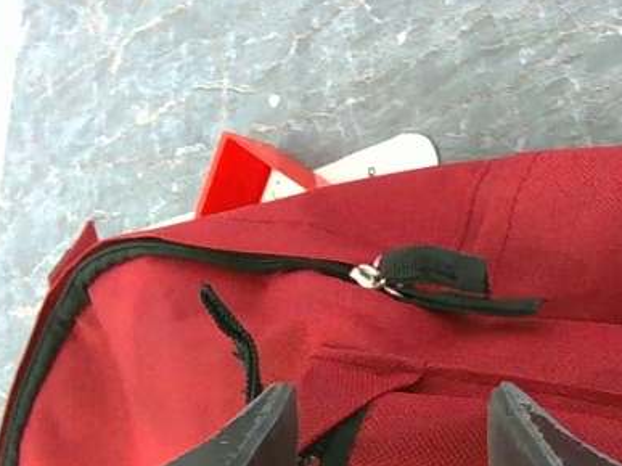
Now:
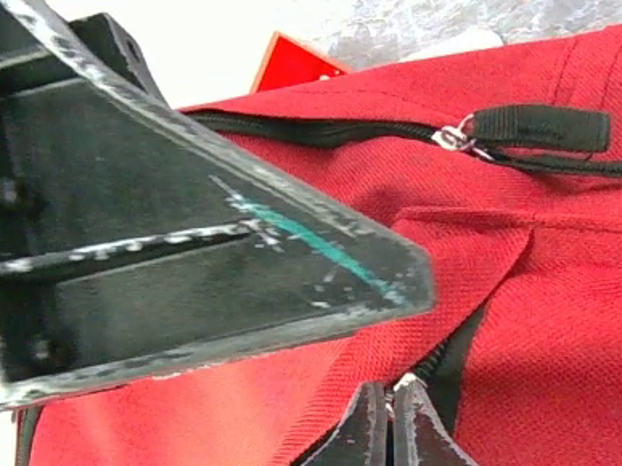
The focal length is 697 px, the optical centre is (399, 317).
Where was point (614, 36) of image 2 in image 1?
[520, 166]
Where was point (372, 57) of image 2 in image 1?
[318, 151]
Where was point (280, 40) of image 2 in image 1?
[229, 141]
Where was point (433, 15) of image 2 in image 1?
[371, 114]
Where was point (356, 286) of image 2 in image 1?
moved
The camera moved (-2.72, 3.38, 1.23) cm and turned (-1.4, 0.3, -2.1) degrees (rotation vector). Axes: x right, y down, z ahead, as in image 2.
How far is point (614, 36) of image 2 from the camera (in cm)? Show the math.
Match in image 1: (520, 166)
Lens distortion: small
With the camera's turn undone = (520, 166) rotated by (1.4, -0.3, 2.1) degrees = (523, 153)
Parallax in y = 153 - 36 = 117 px
Pixels from centre = 153 - 317 = -164 px
Depth = (focal length * move down - pixels from centre * move ahead) / parallax = (697 * 3.38 - (-164) * 1.23) / 117 = (2355.86 - (-201.72)) / 117 = 2557.58 / 117 = 21.9 cm
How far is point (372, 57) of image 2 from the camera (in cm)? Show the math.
Match in image 1: (318, 151)
Lens distortion: small
With the camera's turn undone = (318, 151) rotated by (1.4, -0.3, 2.1) degrees = (320, 130)
Parallax in y = 130 - 57 = 73 px
Pixels from centre = 130 - 317 = -187 px
Depth = (focal length * move down - pixels from centre * move ahead) / parallax = (697 * 3.38 - (-187) * 1.23) / 73 = (2355.86 - (-230.01)) / 73 = 2585.87 / 73 = 35.4 cm
